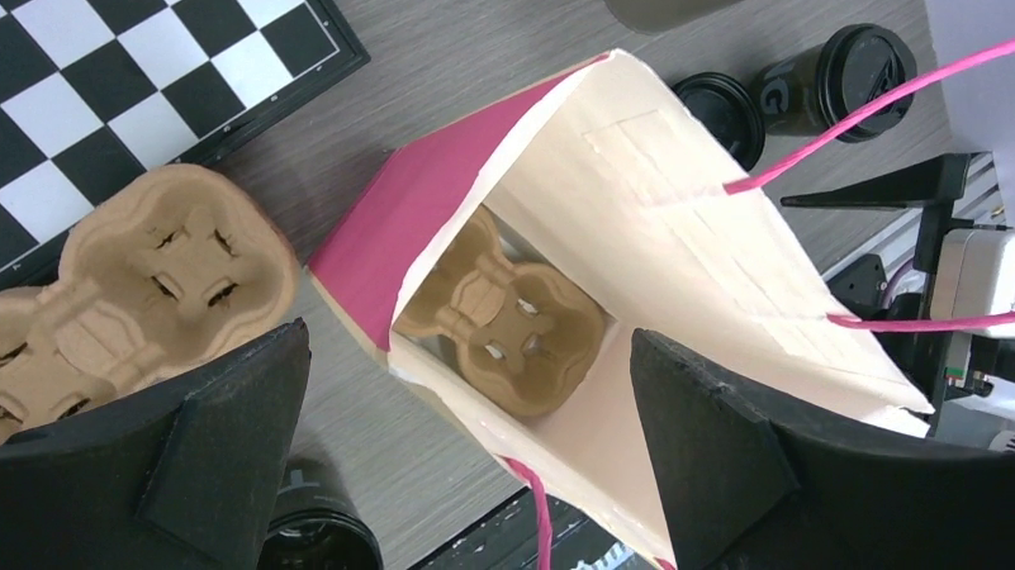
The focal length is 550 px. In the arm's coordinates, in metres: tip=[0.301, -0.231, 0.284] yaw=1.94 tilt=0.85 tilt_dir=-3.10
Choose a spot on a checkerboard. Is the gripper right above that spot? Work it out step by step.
Checkerboard: at (124, 63)
Spot straight below the gripper: (348, 266)
Offset right in the image: about -0.131 m
Offset up in the image: about 0.126 m
Image right, in the arm's axes = (cos(yaw), sin(yaw)) = (cos(1.94), sin(1.94)) = (-0.361, 0.933)
Image up, in the arm's axes = (-sin(yaw), cos(yaw)) = (-0.933, -0.361)
Move = offset right * image right + offset up * image up = -0.131 * (-0.361, 0.933) + 0.126 * (-0.933, -0.361) = (-0.070, -0.168) m
Target = tip + move = (0.301, -0.231) + (-0.070, -0.168) = (0.231, -0.399) m
Distance to move = sqrt((-0.070)^2 + (-0.168)^2) = 0.182 m
Lined up (within 0.02 m)? 0.182 >= 0.02, so no
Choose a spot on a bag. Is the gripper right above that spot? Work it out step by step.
Bag: at (587, 158)
Spot straight below the gripper: (348, 266)
Offset right in the image: about 0.077 m
Offset up in the image: about 0.058 m
Image right, in the arm's axes = (cos(yaw), sin(yaw)) = (cos(1.94), sin(1.94)) = (-0.361, 0.933)
Image up, in the arm's axes = (-sin(yaw), cos(yaw)) = (-0.933, -0.361)
Move = offset right * image right + offset up * image up = 0.077 * (-0.361, 0.933) + 0.058 * (-0.933, -0.361) = (-0.082, 0.051) m
Target = tip + move = (0.301, -0.231) + (-0.082, 0.051) = (0.219, -0.180) m
Distance to move = sqrt((-0.082)^2 + 0.051^2) = 0.097 m
Lined up (within 0.02 m)? 0.097 >= 0.02, so no
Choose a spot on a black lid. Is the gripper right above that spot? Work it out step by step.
Black lid: at (711, 91)
Spot straight below the gripper: (348, 266)
Offset right in the image: about 0.303 m
Offset up in the image: about 0.144 m
Image right, in the arm's axes = (cos(yaw), sin(yaw)) = (cos(1.94), sin(1.94)) = (-0.361, 0.933)
Image up, in the arm's axes = (-sin(yaw), cos(yaw)) = (-0.933, -0.361)
Move = offset right * image right + offset up * image up = 0.303 * (-0.361, 0.933) + 0.144 * (-0.933, -0.361) = (-0.244, 0.231) m
Target = tip + move = (0.301, -0.231) + (-0.244, 0.231) = (0.057, 0.000) m
Distance to move = sqrt((-0.244)^2 + 0.231^2) = 0.336 m
Lined up (within 0.02 m)? 0.336 >= 0.02, so no
